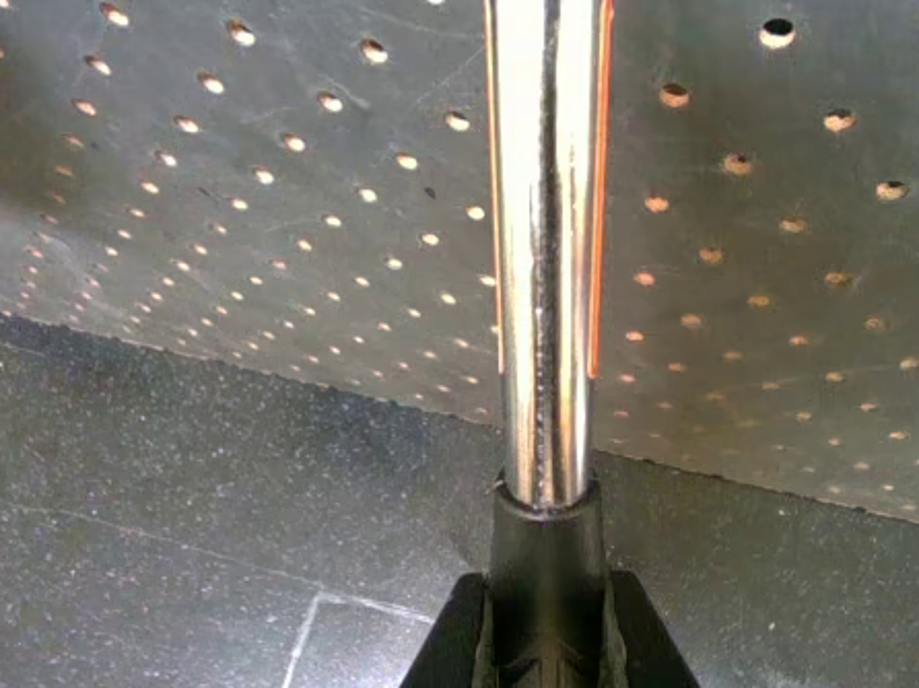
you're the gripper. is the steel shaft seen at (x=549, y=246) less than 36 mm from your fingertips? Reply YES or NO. NO
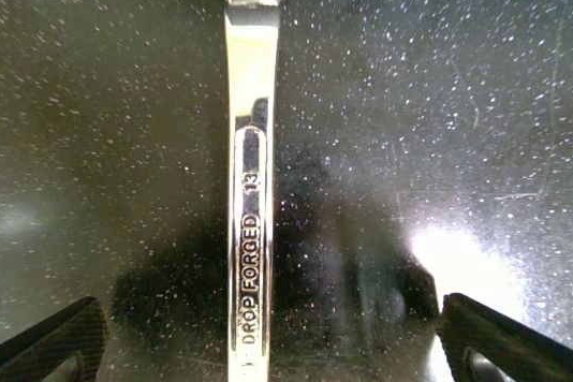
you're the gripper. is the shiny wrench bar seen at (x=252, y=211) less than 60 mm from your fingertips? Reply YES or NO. YES
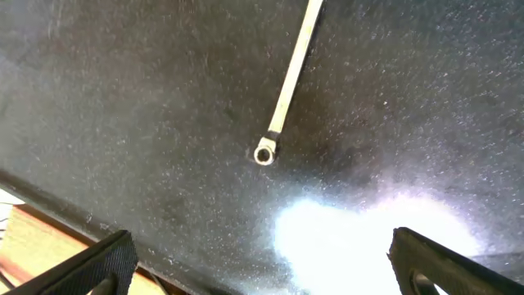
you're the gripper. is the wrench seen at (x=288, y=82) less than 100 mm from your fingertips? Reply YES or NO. NO
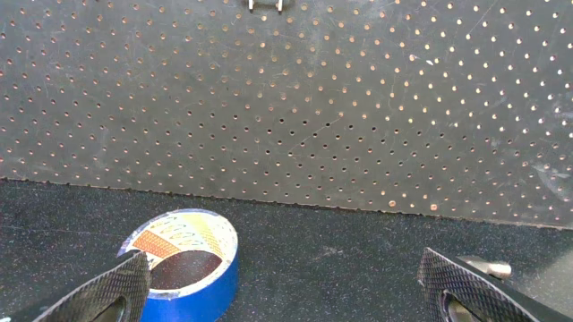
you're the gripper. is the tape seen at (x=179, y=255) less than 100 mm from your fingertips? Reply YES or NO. NO
